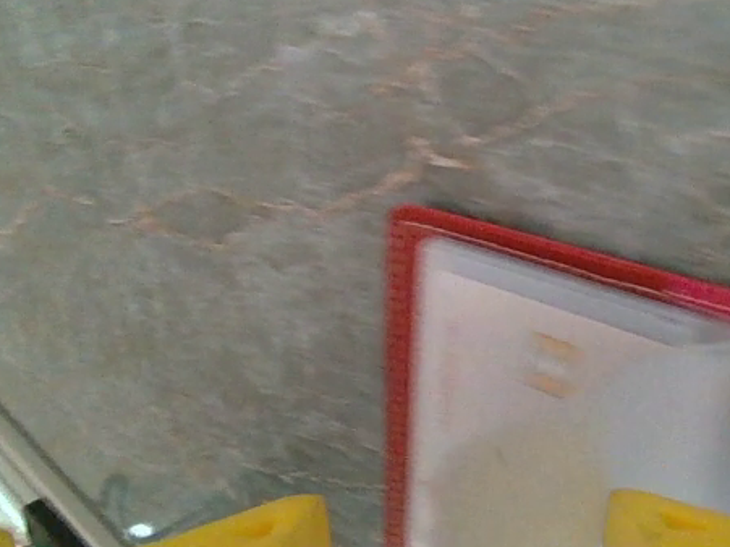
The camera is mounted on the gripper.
Compared with the jaws, the pale card at pixel (520, 434) is off to the right.
In the gripper's forward direction, the gap from the tips to the pale card at pixel (520, 434) measures three centimetres.
